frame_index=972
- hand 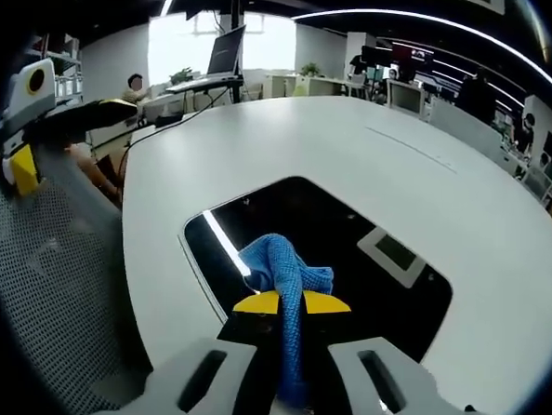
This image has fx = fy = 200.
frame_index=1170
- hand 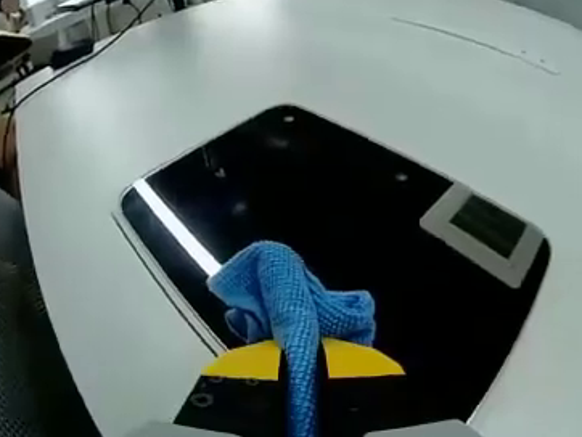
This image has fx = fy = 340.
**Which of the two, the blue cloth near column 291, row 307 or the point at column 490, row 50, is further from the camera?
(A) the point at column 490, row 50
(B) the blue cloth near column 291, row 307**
(A) the point at column 490, row 50

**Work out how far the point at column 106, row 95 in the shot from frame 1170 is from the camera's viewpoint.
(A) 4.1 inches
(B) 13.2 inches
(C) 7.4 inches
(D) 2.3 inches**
(B) 13.2 inches

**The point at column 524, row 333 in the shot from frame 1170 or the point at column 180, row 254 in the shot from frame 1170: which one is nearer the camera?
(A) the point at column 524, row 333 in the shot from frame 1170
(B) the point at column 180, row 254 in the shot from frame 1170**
(A) the point at column 524, row 333 in the shot from frame 1170

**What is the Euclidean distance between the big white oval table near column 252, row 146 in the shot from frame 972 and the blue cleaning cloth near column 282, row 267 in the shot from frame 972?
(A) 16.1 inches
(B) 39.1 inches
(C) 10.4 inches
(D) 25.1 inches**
(C) 10.4 inches

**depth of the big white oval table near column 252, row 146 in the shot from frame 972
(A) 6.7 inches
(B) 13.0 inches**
(B) 13.0 inches

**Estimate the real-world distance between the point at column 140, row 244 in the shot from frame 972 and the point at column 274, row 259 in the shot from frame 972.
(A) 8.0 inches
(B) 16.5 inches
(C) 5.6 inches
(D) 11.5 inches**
(C) 5.6 inches

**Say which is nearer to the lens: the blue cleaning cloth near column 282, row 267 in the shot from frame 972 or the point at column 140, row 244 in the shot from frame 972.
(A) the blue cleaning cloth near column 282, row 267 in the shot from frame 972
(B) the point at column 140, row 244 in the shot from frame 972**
(A) the blue cleaning cloth near column 282, row 267 in the shot from frame 972

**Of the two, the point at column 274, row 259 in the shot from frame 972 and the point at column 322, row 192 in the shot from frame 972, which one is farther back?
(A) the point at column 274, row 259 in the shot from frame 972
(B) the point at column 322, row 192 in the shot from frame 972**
(B) the point at column 322, row 192 in the shot from frame 972

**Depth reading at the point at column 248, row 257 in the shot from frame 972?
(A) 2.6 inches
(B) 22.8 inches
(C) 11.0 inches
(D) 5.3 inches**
(D) 5.3 inches

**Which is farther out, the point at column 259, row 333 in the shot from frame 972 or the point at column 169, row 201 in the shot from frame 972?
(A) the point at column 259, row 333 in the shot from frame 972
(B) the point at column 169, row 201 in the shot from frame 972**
(B) the point at column 169, row 201 in the shot from frame 972

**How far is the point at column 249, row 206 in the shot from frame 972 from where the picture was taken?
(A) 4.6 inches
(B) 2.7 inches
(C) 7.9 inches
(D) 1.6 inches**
(C) 7.9 inches

